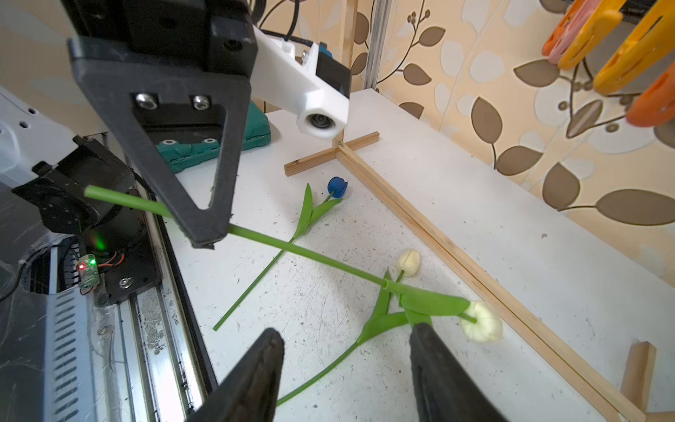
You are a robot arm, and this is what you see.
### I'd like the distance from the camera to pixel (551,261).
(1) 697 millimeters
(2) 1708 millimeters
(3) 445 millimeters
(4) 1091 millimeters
3

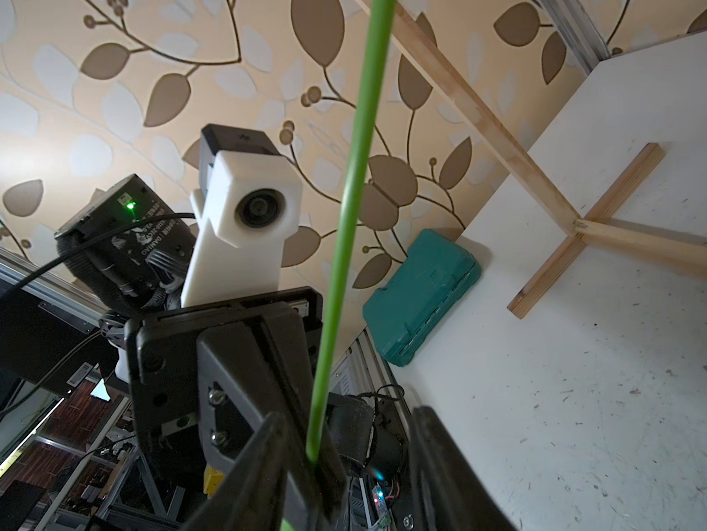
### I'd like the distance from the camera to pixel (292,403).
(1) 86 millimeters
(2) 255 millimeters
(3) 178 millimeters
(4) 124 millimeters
4

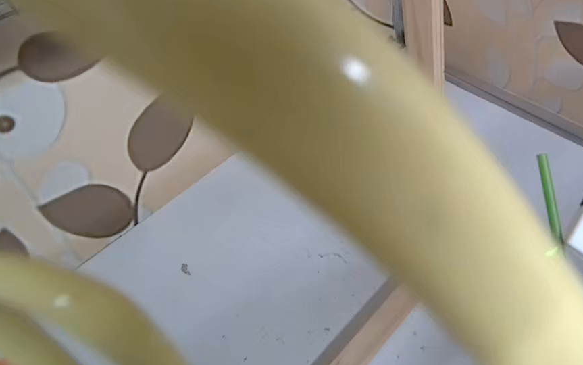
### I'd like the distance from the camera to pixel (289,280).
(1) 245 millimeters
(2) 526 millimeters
2

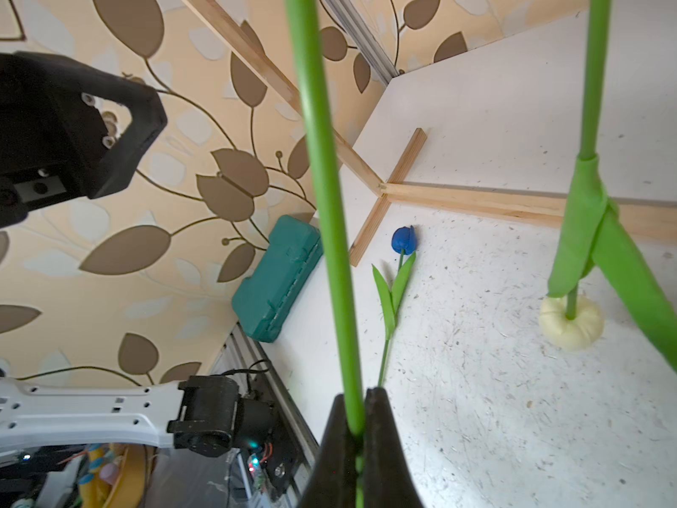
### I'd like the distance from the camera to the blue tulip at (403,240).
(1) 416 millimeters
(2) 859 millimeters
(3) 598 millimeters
1

